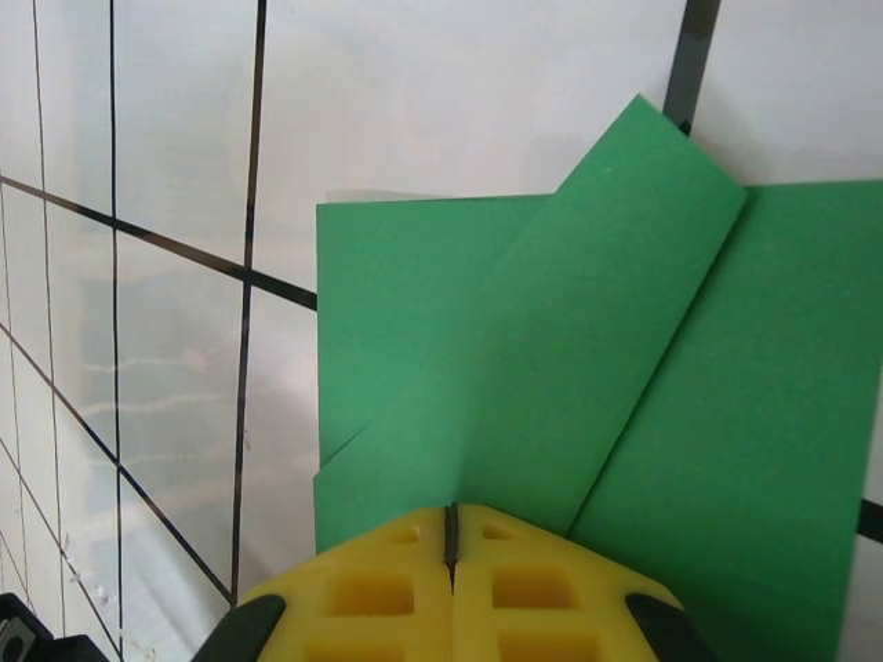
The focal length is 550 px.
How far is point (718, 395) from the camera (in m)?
0.064
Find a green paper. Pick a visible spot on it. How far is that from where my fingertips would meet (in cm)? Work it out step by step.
Where the fingertips would meet: at (453, 537), depth ~ 9.3 cm
Green paper: at (511, 419), depth ~ 8.3 cm
Forward = object depth - fingertip depth = 8.3 - 9.3 = -1.0 cm
Right of the fingertips ~ 0.9 cm
Down from the fingertips ~ -2.2 cm
Straight-line distance = sqrt(forward**2 + right**2 + down**2) = sqrt((-1.0)**2 + 0.9**2 + (-2.2)**2) = 2.6 cm
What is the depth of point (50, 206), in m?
0.259
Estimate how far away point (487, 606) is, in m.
0.061
